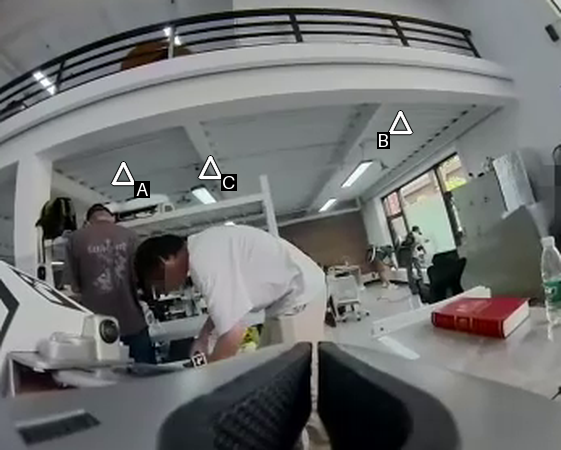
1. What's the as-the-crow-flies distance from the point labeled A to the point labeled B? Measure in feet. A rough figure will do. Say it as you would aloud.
thirteen feet
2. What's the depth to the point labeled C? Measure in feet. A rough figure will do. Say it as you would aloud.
ten feet
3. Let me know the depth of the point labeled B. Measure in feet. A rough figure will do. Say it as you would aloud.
ten feet
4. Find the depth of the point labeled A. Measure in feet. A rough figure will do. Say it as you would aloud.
ten feet
